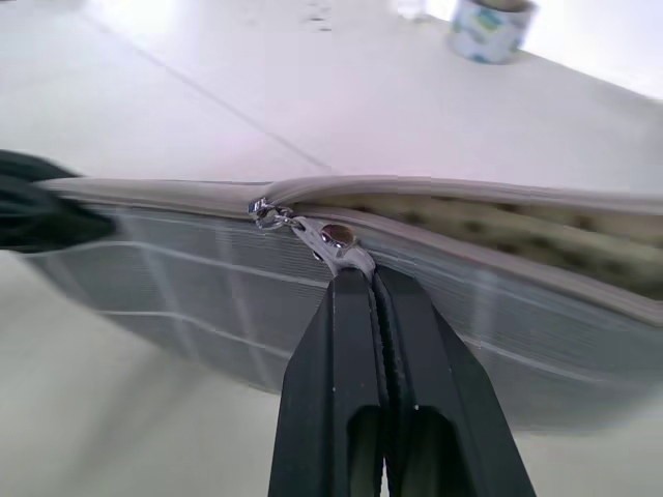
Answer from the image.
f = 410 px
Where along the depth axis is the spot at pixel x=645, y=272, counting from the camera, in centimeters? 8.5 cm.
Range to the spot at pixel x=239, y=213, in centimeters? 10.8 cm.
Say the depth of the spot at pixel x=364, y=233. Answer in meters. 0.097 m.
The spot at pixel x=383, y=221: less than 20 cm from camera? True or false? True.
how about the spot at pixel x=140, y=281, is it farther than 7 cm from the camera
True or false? True.
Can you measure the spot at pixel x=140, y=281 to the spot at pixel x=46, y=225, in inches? 1.6 in.
